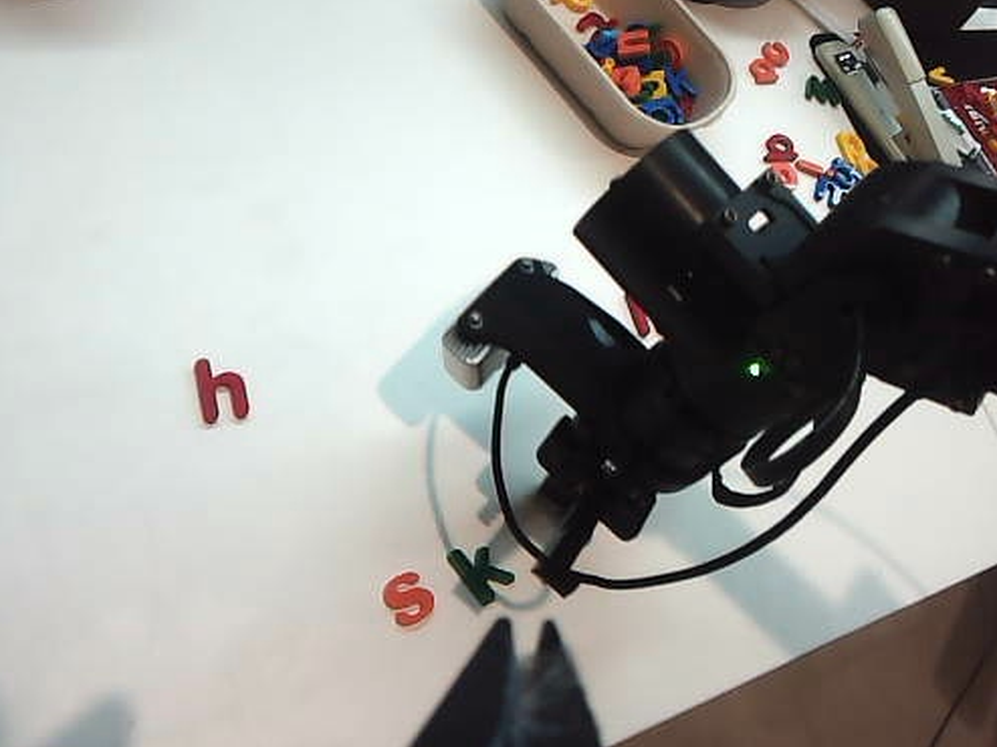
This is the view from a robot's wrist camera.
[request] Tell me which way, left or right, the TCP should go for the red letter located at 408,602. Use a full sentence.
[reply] To reach the red letter located at 408,602, the hand has to go left.
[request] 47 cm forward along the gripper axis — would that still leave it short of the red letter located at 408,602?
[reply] nope
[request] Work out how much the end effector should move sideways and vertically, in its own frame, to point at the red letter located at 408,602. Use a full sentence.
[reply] To line the gripper up with the red letter located at 408,602 in its own frame, it should move 9.0 cm left and 26.4 cm down.
